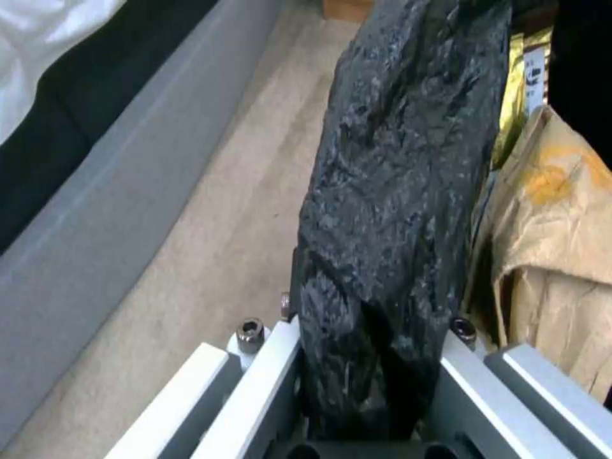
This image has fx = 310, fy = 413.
- Could you check if the tan paper is closer to the camera than 0.3 metres?
- yep
- Depth to the spot at column 99, row 24, please.
- 0.410 metres
